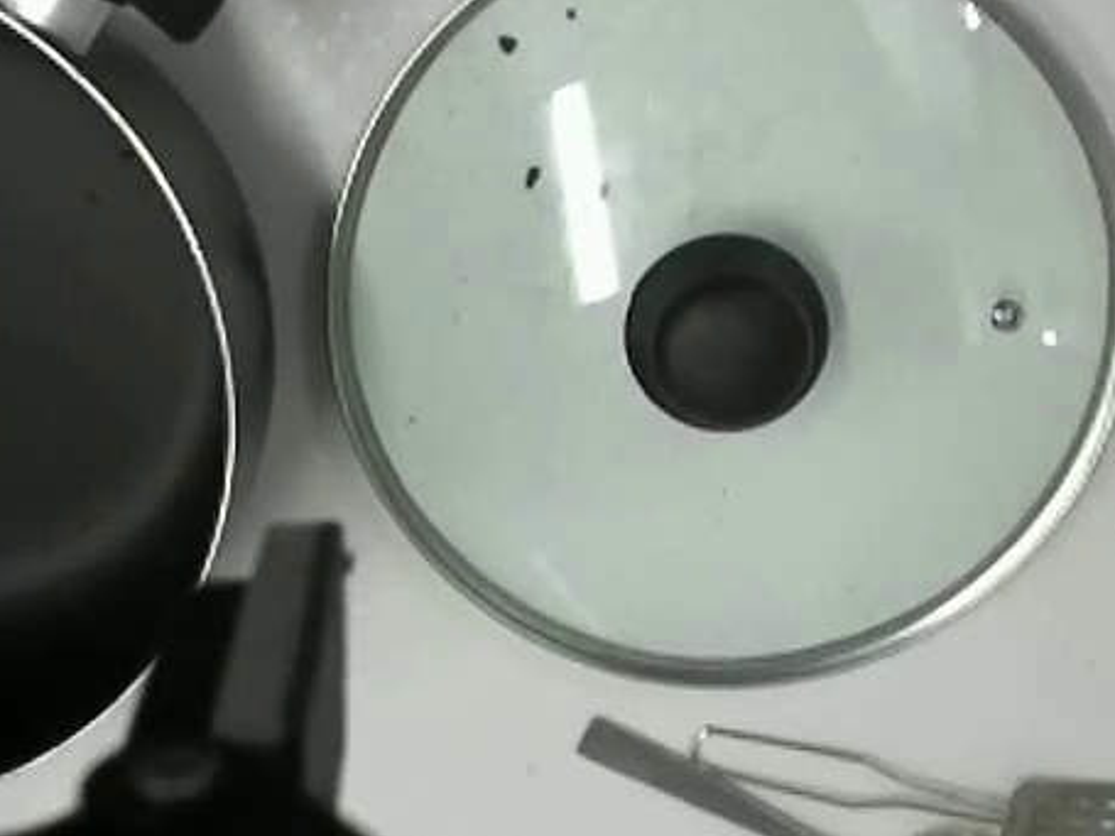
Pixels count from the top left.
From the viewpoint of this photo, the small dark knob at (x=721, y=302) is 0.504 m away.
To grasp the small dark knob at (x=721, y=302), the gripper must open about 0.056 m.
